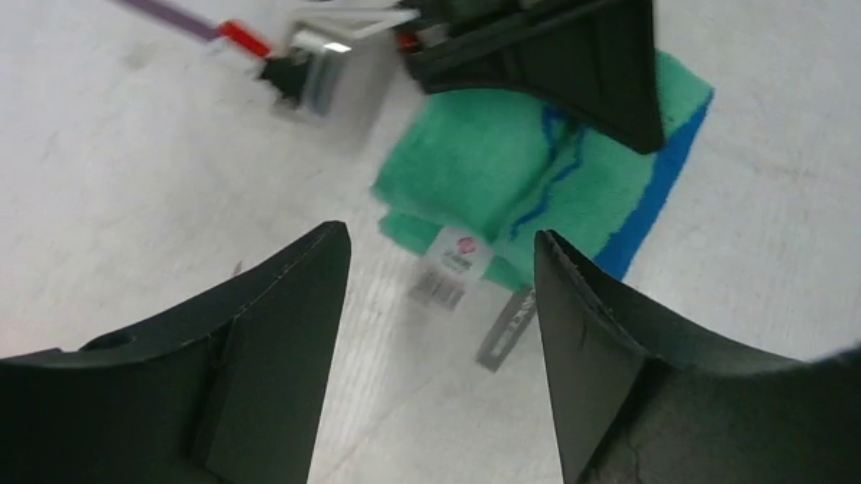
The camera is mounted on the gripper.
how much distance between gripper fingers and the small grey tag at (520, 311)
In mm, please. Number only.
154
